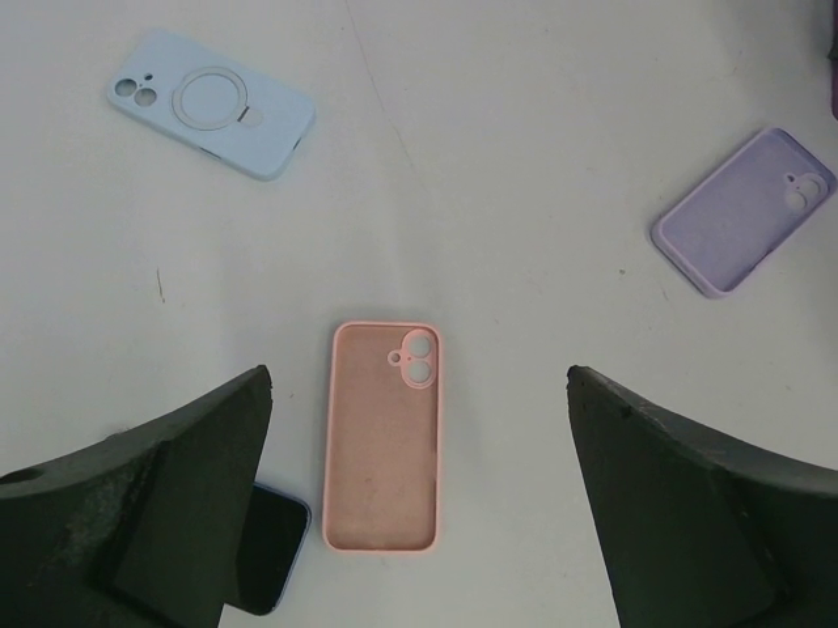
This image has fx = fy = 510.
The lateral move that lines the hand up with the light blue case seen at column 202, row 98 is 17 cm left.
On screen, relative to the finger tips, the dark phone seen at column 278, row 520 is lower.
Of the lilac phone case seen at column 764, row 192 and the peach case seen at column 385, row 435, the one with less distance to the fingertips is the peach case.
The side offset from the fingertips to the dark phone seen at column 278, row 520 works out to 9 cm left.
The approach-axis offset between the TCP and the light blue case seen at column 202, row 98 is 30 cm.
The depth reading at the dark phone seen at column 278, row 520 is 32 cm.
